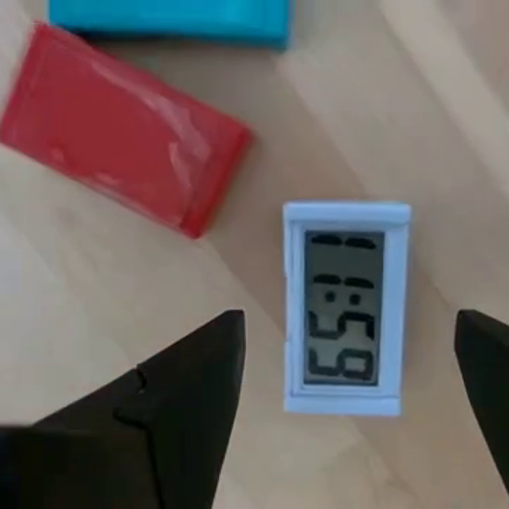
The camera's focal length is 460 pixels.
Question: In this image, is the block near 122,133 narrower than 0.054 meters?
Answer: Yes

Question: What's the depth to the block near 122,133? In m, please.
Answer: 0.123 meters

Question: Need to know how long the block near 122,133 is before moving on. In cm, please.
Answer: 6.3 centimeters

